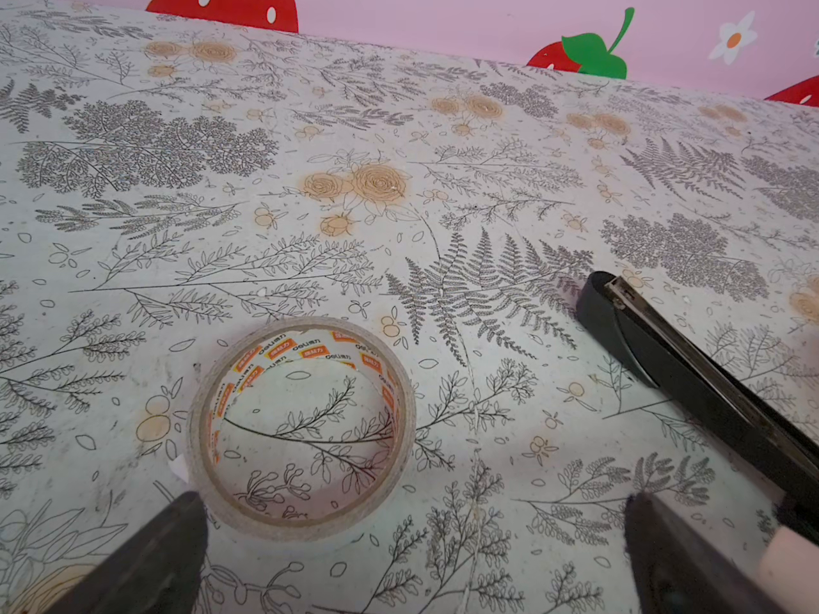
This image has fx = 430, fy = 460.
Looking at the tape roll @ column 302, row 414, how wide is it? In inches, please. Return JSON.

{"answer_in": 3.5}

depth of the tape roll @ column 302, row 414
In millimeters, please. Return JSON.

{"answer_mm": 201}

